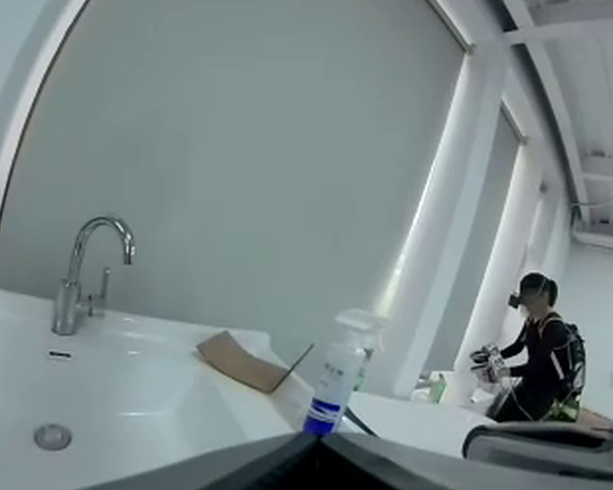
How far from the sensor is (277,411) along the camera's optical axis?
0.523 m

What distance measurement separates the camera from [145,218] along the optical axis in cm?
80.6

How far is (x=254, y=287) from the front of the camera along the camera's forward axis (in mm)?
1045

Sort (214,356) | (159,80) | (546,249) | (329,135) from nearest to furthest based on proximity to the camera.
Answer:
1. (214,356)
2. (159,80)
3. (329,135)
4. (546,249)

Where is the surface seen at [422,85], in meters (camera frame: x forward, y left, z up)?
(1.423, -0.584, 0.838)

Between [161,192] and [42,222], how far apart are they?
0.333m

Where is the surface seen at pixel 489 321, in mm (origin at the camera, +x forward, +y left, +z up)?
(2064, -1447, -569)

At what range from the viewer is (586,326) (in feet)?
9.526

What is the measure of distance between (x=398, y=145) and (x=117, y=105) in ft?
3.766

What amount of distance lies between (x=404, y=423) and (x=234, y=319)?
0.745 m

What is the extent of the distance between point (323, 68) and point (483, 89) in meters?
1.065

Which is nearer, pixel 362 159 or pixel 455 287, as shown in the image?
pixel 362 159

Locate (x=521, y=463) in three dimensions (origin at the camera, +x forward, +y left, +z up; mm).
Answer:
(109, -113, -111)

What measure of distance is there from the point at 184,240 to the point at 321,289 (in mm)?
592

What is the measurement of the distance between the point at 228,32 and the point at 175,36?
0.171m

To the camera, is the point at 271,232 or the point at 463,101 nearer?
the point at 271,232

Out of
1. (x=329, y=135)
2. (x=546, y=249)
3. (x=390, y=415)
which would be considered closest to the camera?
(x=390, y=415)

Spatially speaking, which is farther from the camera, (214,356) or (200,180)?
(200,180)

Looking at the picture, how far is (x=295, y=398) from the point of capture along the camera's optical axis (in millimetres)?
585

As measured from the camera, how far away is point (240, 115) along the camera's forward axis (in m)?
0.928

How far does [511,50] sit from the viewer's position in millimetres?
1617

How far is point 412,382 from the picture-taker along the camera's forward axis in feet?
4.721

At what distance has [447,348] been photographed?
1.977m
